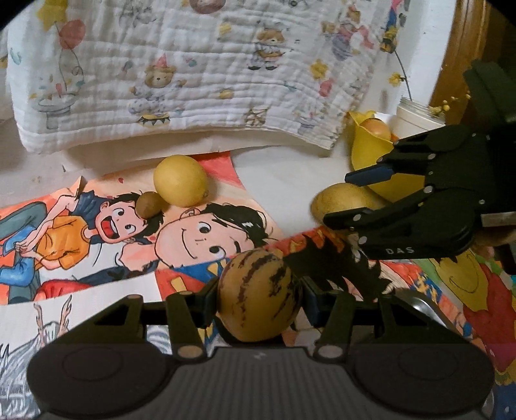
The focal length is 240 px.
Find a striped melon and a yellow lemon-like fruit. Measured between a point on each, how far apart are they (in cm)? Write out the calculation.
Striped melon: pixel (258, 299), depth: about 11.9 cm
Yellow lemon-like fruit: pixel (180, 177), depth: about 22.5 cm
Offset across the image: about 11.6 cm
Depth offset = 22.5 - 11.9 = 10.6 cm
Total distance = sqrt(offset across the image^2 + depth offset^2) = sqrt(11.6^2 + 10.6^2) = 15.7 cm
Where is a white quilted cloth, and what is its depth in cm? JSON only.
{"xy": [95, 70], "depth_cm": 13.3}
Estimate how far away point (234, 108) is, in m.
0.251
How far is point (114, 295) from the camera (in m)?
0.162
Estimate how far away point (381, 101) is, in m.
0.382
